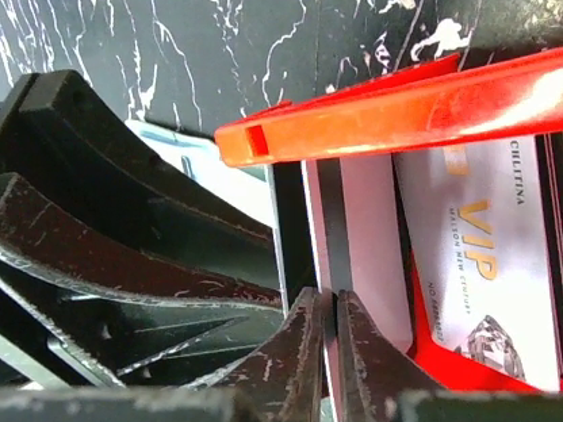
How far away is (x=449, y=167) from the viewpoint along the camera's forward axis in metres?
0.152

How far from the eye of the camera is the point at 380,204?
16.6 centimetres

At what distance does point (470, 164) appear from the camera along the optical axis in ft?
0.476

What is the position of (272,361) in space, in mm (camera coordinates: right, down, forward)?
(-1, 27, 93)

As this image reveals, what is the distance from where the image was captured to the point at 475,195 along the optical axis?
149 mm

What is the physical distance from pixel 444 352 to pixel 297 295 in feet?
0.211

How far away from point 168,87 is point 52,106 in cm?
13.7

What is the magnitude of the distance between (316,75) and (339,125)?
0.119 metres

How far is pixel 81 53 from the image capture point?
1.190 ft

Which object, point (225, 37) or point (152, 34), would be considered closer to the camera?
point (225, 37)

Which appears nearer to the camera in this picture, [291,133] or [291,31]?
[291,133]

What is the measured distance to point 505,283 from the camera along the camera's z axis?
0.149m

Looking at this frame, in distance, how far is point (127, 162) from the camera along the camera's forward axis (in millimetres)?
182

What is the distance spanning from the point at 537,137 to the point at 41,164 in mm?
144

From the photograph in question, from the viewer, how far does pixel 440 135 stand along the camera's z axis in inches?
3.18

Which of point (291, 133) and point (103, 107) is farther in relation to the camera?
point (103, 107)

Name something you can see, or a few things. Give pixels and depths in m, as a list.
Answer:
- basket (509, 87): 0.070 m
- thin card (374, 230): 0.164 m
- whitish VIP card (496, 244): 0.148 m

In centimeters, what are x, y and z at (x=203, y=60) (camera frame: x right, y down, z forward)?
(-3.6, -7.2, 26.2)
